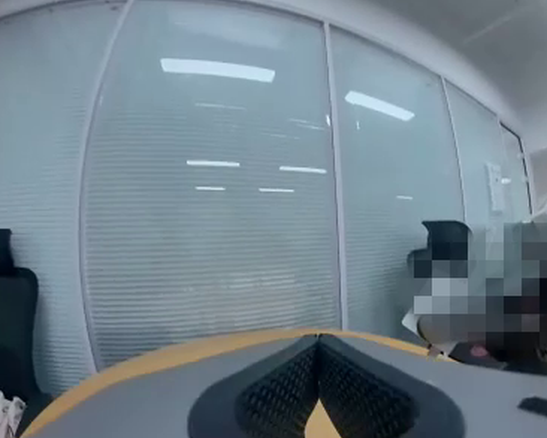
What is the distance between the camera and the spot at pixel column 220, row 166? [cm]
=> 87.9 cm
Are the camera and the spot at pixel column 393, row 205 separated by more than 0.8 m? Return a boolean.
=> true
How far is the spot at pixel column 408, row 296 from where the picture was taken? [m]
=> 1.023 m
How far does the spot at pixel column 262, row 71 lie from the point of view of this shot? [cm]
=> 95.0 cm
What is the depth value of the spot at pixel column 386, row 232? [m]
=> 1.025 m
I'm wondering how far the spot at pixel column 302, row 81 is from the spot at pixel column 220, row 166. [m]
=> 0.582 m
